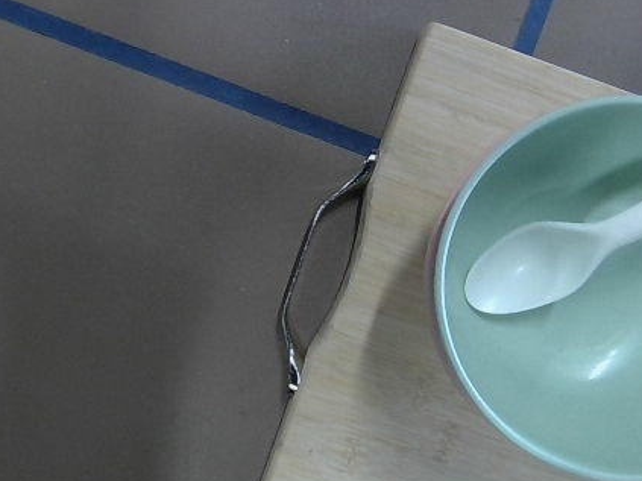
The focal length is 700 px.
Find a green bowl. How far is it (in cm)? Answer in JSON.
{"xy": [627, 383], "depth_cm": 28.6}
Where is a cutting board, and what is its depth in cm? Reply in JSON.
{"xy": [387, 471], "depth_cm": 31.9}
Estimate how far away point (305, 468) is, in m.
0.318
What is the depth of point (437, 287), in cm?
24.6
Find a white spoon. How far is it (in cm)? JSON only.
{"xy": [542, 261], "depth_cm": 28.2}
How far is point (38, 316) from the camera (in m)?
0.322
